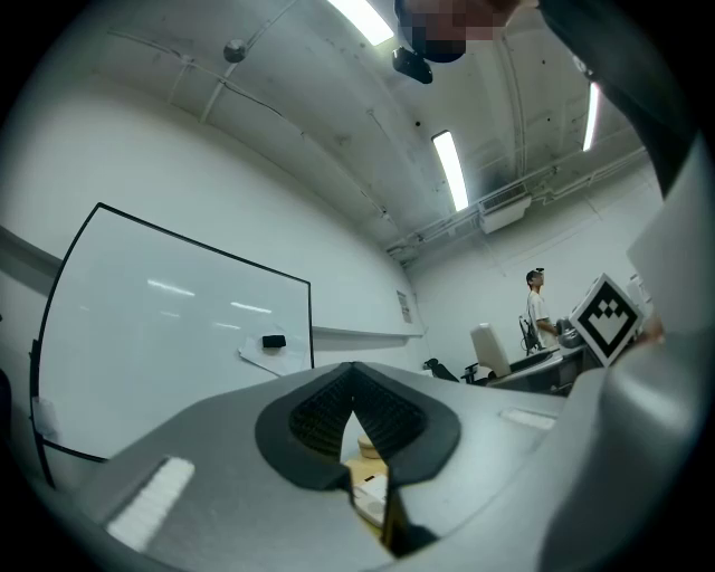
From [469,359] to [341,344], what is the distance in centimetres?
250.6

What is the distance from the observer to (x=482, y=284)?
2936 mm

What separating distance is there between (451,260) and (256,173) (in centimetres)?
384.5

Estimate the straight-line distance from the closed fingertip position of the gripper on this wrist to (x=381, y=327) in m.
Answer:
1.930

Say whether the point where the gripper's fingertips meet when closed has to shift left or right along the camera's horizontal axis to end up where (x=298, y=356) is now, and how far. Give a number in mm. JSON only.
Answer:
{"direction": "left", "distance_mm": 315}

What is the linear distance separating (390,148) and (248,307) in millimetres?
2597

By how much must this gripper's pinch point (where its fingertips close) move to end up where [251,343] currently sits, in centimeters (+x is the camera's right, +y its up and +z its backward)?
(-47.8, -20.3, -54.5)

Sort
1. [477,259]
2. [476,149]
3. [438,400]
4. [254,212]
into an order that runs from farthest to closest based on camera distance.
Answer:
[477,259], [476,149], [254,212], [438,400]

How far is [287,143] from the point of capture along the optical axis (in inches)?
63.28

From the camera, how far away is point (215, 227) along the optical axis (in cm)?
85.6

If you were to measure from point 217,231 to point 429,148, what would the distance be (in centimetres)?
283.5

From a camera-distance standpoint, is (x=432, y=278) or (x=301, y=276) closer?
(x=301, y=276)

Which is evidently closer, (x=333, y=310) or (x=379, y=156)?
(x=333, y=310)

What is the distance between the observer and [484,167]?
2.204m

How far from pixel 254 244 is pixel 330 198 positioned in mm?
1659

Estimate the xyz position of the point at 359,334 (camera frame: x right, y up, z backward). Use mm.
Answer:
(12, -500, -1686)

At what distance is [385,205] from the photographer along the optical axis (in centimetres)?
273.3

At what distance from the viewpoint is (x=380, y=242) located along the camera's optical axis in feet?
10.643

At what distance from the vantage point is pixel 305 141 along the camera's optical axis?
1568 mm

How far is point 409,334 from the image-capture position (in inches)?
101.10

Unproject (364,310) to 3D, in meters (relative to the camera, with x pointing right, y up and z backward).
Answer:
(0.076, -0.270, -1.865)

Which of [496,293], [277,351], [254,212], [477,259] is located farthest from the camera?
[477,259]

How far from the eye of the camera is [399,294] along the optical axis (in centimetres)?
296.3

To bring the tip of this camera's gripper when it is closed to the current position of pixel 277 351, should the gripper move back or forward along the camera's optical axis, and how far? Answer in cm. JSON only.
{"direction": "forward", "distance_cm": 62.5}

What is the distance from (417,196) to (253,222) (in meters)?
2.627

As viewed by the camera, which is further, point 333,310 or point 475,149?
point 475,149

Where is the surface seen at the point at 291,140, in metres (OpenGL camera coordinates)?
(-0.812, 1.774, -1.586)
